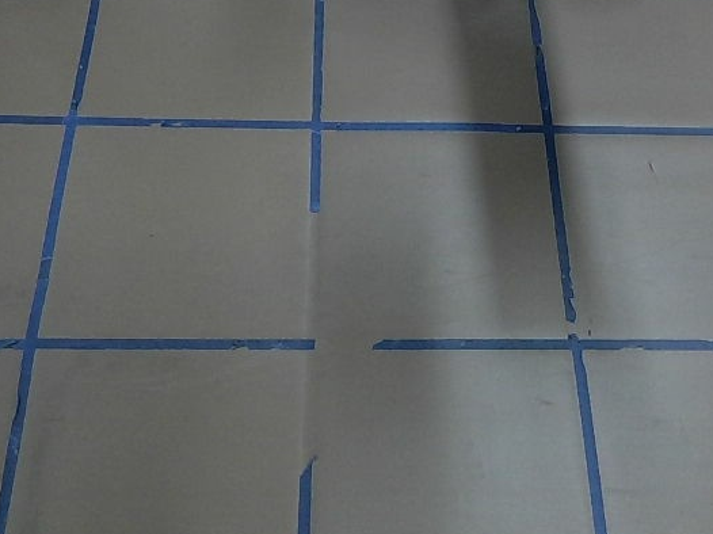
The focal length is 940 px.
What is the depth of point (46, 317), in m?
0.855
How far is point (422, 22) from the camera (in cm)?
104.1
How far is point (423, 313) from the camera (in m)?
0.870
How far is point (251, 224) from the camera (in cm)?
90.7
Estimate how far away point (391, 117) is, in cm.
98.5
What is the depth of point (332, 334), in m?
0.859
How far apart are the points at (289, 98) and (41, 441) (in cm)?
41.1
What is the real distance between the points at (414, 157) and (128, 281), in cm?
30.3
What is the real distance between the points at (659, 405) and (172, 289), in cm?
45.2
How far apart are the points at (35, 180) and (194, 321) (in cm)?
22.1
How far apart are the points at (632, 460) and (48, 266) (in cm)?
55.6
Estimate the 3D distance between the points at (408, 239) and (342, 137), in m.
0.131
